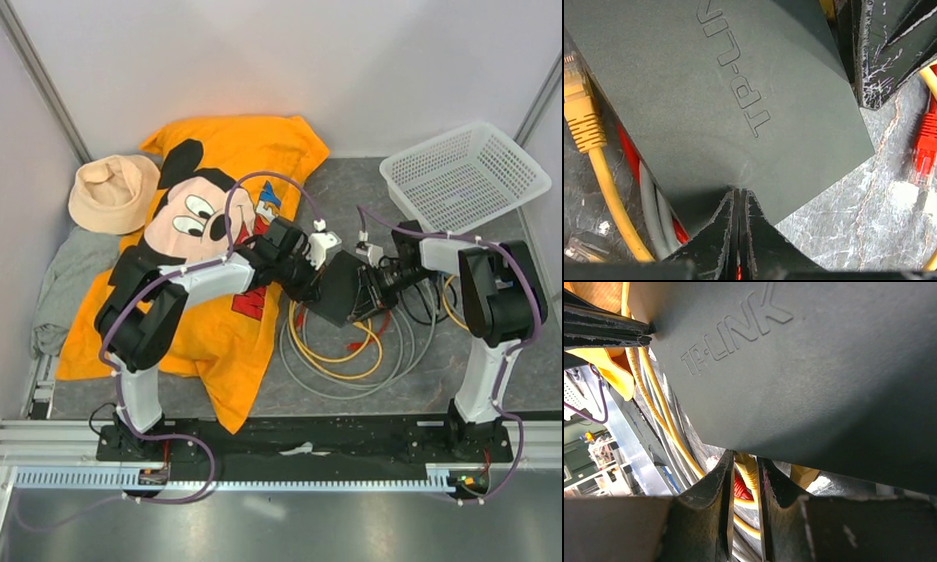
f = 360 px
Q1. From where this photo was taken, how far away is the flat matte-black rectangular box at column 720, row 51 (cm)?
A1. About 14.4 cm.

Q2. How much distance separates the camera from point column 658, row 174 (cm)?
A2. About 13.9 cm.

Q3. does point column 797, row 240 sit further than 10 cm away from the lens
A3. Yes.

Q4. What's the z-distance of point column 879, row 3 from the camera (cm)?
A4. About 13.6 cm.

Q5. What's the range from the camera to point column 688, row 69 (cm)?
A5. About 14.0 cm.

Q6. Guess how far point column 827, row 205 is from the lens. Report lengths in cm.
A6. About 20.4 cm.

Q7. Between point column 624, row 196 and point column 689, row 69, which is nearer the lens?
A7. Point column 689, row 69.

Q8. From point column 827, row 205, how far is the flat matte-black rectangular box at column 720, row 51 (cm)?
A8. About 10.9 cm.

